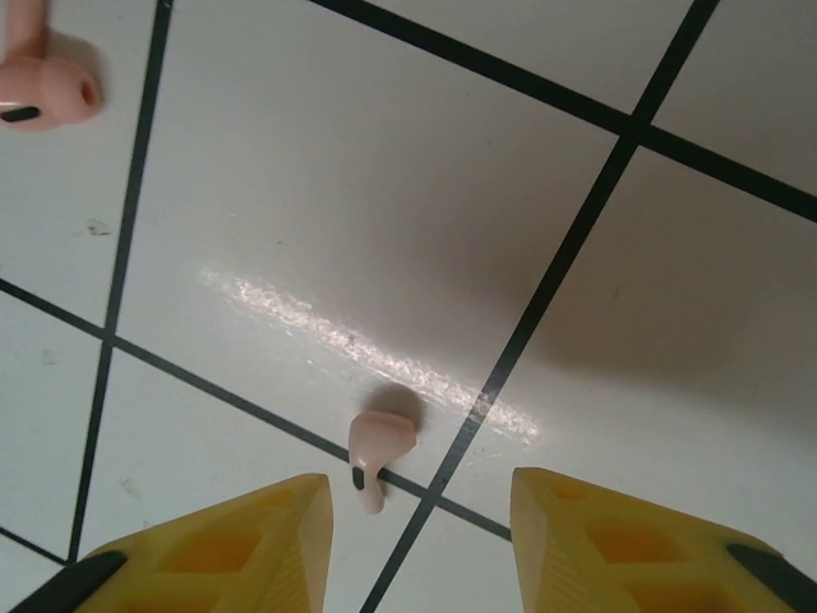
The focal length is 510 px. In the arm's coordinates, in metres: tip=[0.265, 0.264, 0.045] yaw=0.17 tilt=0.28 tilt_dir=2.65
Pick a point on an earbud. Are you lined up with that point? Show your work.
Earbud: at (381, 437)
Going straight down, the gripper lands at: (447, 411)
Error right in the image ~ -0.015 m
Error up in the image ~ -0.006 m
Image right, in the arm's axes = (cos(yaw), sin(yaw)) = (cos(0.17), sin(0.17)) = (0.986, 0.169)
Image up, in the arm's axes = (-sin(yaw), cos(yaw)) = (-0.169, 0.986)
Move = error right * image right + error up * image up = -0.015 * (0.986, 0.169) + (-0.006) * (-0.169, 0.986) = (-0.014, -0.008) m
New position = tip + move = (0.265, 0.264) + (-0.014, -0.008) = (0.251, 0.256) m
Length of the move = sqrt((-0.014)**2 + (-0.008)**2) = 0.016 m
Lined up (within 0.02 m)? 0.016 < 0.02, so yes
